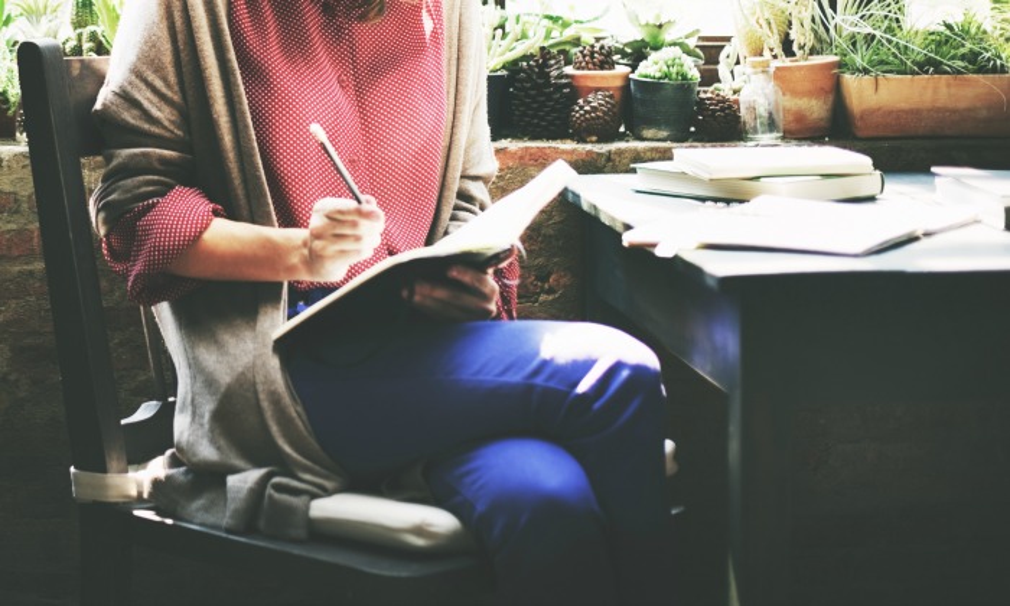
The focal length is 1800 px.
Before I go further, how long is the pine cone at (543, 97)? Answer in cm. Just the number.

10.5

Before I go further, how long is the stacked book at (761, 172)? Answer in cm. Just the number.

23.8

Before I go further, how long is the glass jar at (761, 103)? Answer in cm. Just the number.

9.6

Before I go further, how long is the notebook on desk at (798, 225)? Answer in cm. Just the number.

30.9

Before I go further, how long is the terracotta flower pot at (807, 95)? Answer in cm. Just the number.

9.2

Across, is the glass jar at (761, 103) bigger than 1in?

yes

